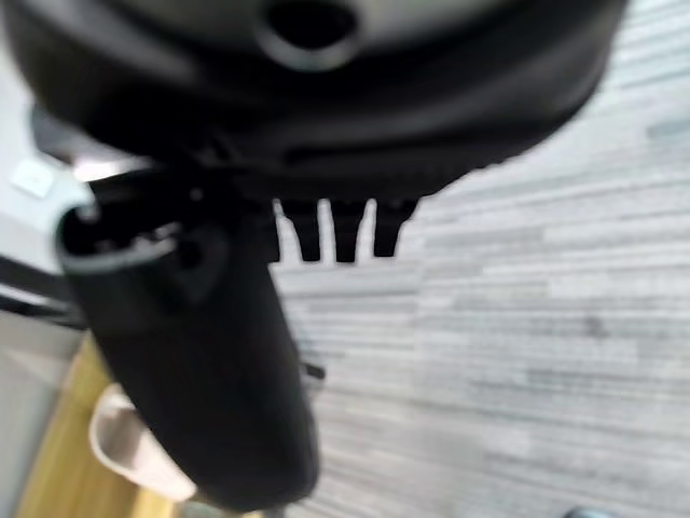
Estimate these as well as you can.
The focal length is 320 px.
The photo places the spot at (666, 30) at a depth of 548 millimeters.
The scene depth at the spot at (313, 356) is 704 millimeters.
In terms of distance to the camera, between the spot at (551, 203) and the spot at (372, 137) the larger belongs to the spot at (551, 203).
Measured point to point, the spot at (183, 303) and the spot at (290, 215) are 42 millimeters apart.
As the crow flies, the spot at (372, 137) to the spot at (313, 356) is 691 millimeters.
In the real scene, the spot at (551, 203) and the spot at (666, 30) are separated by 380 millimeters, point to point.
